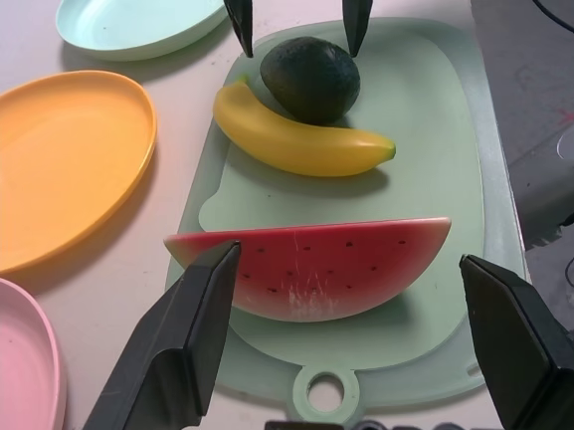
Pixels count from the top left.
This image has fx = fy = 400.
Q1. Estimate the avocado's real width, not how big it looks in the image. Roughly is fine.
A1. That'd be about 6 centimetres.

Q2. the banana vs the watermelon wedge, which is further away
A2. The banana is more distant.

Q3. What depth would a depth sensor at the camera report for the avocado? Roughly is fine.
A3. Close to 24 centimetres.

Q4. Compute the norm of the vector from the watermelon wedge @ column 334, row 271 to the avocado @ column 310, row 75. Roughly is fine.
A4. ~14 centimetres

